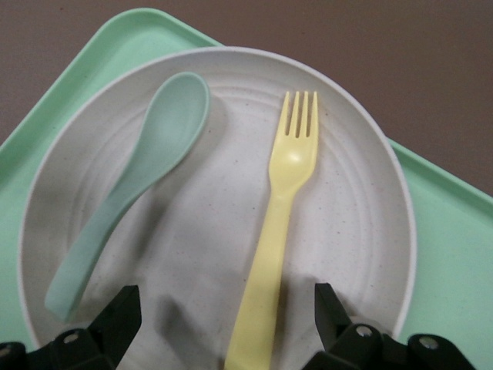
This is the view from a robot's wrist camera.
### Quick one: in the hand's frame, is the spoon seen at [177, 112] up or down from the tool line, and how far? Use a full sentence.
The TCP, moving up or down in the gripper frame to center on the spoon seen at [177, 112], needs to go 10.1 centimetres up.

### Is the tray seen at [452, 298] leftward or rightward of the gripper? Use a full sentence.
Horizontally, the tray seen at [452, 298] is offset from the gripper to the right.

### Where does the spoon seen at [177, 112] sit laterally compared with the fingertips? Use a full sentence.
The lateral shift required before the jaws line up with the spoon seen at [177, 112] is 3.0 centimetres to the left.

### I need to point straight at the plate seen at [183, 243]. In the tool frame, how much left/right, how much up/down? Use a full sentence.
The in-plane displacement from the gripper axis to the plate seen at [183, 243] amounts to 2.5 centimetres to the left and 2.7 centimetres up.

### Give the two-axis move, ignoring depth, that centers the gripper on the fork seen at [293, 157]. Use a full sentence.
To face the fork seen at [293, 157] head-on, the hand should translate 3.5 centimetres to the right and 7.5 centimetres up.

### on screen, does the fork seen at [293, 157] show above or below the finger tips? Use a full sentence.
In the picture, the fork seen at [293, 157] is above the finger tips.

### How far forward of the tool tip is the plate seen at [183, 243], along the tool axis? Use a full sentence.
Along where the gripper points, the separation between its tips and the plate seen at [183, 243] is 0.7 centimetres.

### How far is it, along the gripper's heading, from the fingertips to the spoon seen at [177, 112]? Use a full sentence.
The forward distance from the fingertips along the tool axis to the spoon seen at [177, 112] is 2.1 centimetres.

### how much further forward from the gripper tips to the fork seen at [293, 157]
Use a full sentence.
The forward offset of the fork seen at [293, 157] from the gripper's fingertips along the tool axis is 0.6 centimetres.

